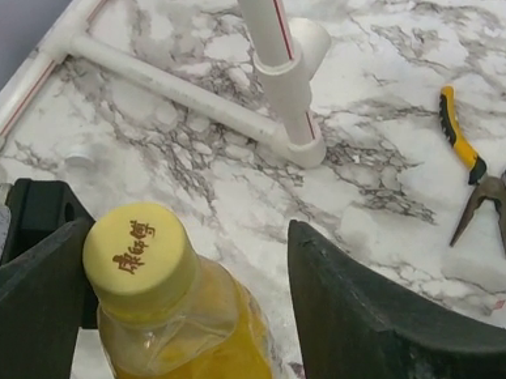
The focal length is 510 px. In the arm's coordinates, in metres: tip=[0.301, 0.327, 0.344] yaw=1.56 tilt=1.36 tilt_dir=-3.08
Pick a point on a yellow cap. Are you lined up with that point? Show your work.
Yellow cap: pixel (140, 259)
Going straight down, the gripper lands at: (186, 235)
Error right in the picture ≈ -0.007 m
Error up in the picture ≈ -0.010 m
Picture right, in the arm's axes = (cos(yaw), sin(yaw)) = (cos(1.56), sin(1.56)) = (0.011, 1.000)
Picture up, in the arm's axes = (-sin(yaw), cos(yaw)) = (-1.000, 0.011)
Move = error right × picture right + error up × picture up = -0.007 × (0.011, 1.000) + (-0.010) × (-1.000, 0.011) = (0.010, -0.007) m
Target = tip + move = (0.301, 0.327) + (0.010, -0.007) = (0.311, 0.320) m
Length of the move = √(0.010² + (-0.007)²) = 0.012 m
Lined up (within 0.02 m)? 0.012 < 0.02, so yes
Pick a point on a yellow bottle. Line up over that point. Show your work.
Yellow bottle: pixel (186, 340)
Going straight down, the gripper lands at: (186, 235)
Error right in the picture ≈ -0.010 m
Error up in the picture ≈ -0.025 m
Picture right, in the arm's axes = (cos(yaw), sin(yaw)) = (cos(1.56), sin(1.56)) = (0.011, 1.000)
Picture up, in the arm's axes = (-sin(yaw), cos(yaw)) = (-1.000, 0.011)
Move = error right × picture right + error up × picture up = -0.010 × (0.011, 1.000) + (-0.025) × (-1.000, 0.011) = (0.025, -0.010) m
Target = tip + move = (0.301, 0.327) + (0.025, -0.010) = (0.326, 0.317) m
Length of the move = √(0.025² + (-0.010)²) = 0.027 m
Lined up already (within 0.02 m)? 0.027 ≥ 0.02, so no
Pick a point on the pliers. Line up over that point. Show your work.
Pliers: pixel (494, 190)
Going straight down, the gripper lands at: (186, 235)
Error right in the picture ≈ 0.152 m
Error up in the picture ≈ 0.128 m
Picture right, in the arm's axes = (cos(yaw), sin(yaw)) = (cos(1.56), sin(1.56)) = (0.011, 1.000)
Picture up, in the arm's axes = (-sin(yaw), cos(yaw)) = (-1.000, 0.011)
Move = error right × picture right + error up × picture up = 0.152 × (0.011, 1.000) + 0.128 × (-1.000, 0.011) = (-0.126, 0.153) m
Target = tip + move = (0.301, 0.327) + (-0.126, 0.153) = (0.175, 0.480) m
Length of the move = √((-0.126)² + 0.153²) = 0.198 m
Lined up already (within 0.02 m)? 0.198 ≥ 0.02, so no
